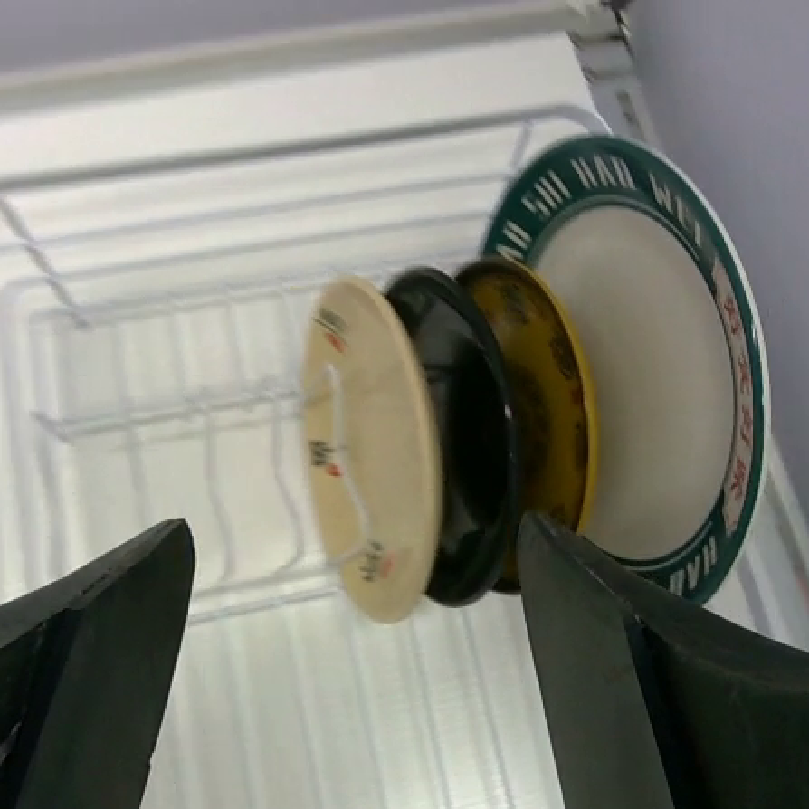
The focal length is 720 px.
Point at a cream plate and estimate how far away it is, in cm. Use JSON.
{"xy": [599, 216], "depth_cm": 28.6}
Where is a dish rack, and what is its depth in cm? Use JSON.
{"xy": [109, 321], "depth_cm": 40.0}
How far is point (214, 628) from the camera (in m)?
0.366
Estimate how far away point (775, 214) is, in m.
0.422
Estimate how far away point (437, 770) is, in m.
0.359
